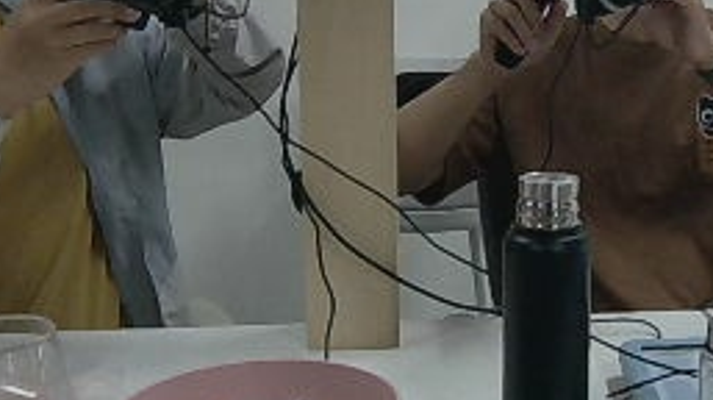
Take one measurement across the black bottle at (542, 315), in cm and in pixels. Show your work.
Actual size ≈ 6.6 cm
Endpoints: (503, 315), (586, 315)
Apparent size = 586 − 503 = 83 px
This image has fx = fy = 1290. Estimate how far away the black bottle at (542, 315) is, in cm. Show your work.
Depth = focal length × actual size / apparent size = 1290 × 6.6 / 83 = 102.6 cm
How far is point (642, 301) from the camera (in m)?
1.690
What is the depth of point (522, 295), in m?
1.012
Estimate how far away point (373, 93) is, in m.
1.246
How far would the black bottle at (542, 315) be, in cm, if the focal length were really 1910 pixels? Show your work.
Depth = focal length × actual size / apparent size = 1910 × 6.6 / 83 = 151.9 cm
